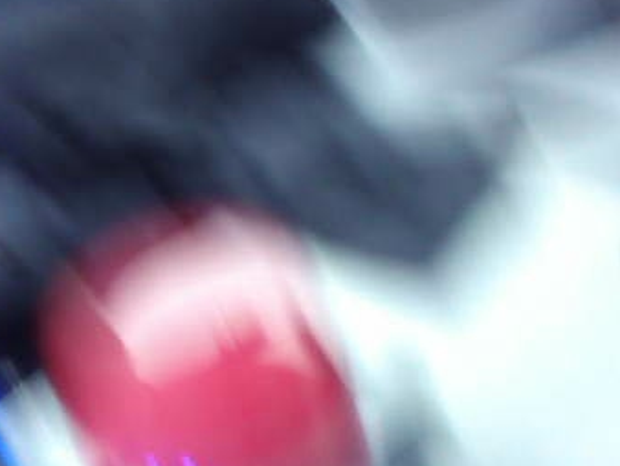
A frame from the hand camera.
At what distance from the camera does point <477, 4> appear? Tell me briefly.
Its depth is about 55 centimetres.
At what distance from the camera does point <545, 232> appear? Tell me briefly.
Its depth is about 41 centimetres.
At what distance from the camera does point <538, 446> appear? Tell me briefly.
Its depth is about 32 centimetres.
At what distance from the camera does point <463, 133> appear? Tell me briefly.
Its depth is about 48 centimetres.
At what distance from the camera does point <481, 364> appear? Tell me briefly.
Its depth is about 36 centimetres.
At what distance from the camera does point <554, 105> appear? Tell me briefly.
Its depth is about 48 centimetres.
